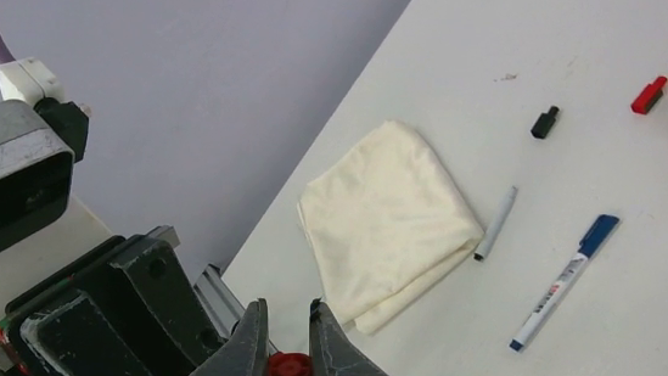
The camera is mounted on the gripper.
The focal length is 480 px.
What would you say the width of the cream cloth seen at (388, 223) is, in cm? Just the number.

19.0

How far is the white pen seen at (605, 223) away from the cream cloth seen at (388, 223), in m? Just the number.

0.224

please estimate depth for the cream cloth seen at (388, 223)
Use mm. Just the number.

561

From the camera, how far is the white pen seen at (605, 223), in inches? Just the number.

15.6

